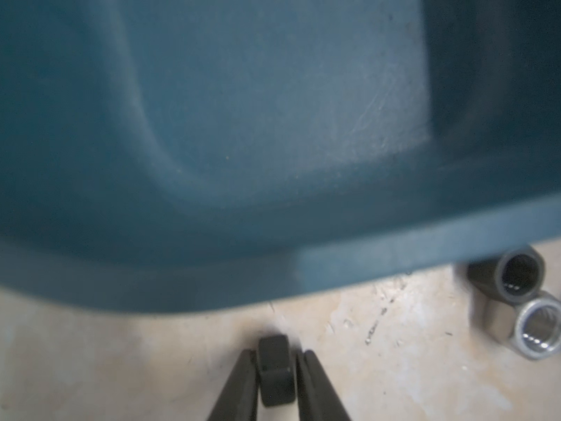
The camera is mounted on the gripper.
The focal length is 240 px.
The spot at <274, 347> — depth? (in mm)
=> 85
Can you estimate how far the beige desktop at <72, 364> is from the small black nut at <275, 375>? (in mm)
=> 78
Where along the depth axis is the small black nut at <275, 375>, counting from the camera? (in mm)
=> 77
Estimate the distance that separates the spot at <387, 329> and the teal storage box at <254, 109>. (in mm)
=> 96
